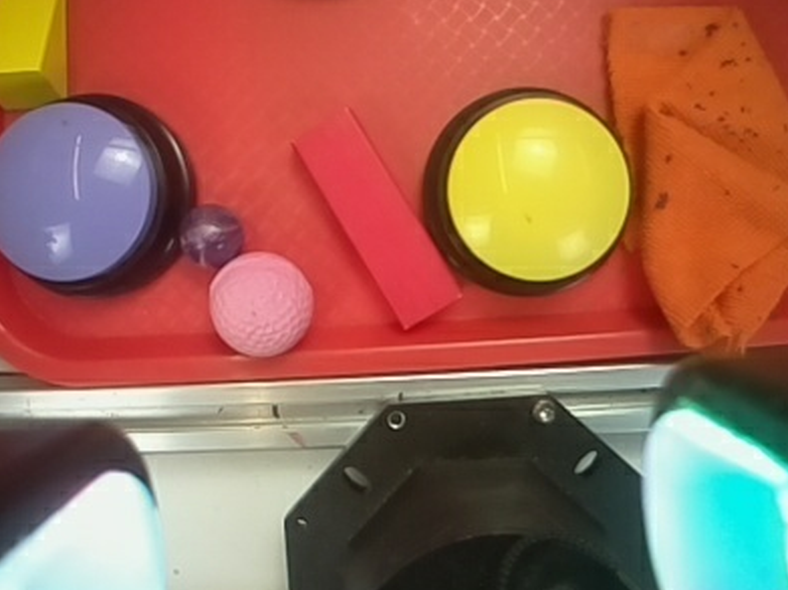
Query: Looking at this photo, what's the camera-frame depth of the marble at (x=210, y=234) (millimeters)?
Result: Approx. 258 mm.
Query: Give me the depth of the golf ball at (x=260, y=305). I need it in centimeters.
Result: Approx. 24.9 cm.
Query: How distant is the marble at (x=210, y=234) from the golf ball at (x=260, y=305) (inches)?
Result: Approx. 1.4 in.
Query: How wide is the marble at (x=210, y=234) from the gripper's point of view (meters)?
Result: Approx. 0.024 m.
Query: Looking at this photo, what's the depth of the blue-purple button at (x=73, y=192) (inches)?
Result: Approx. 9.7 in.
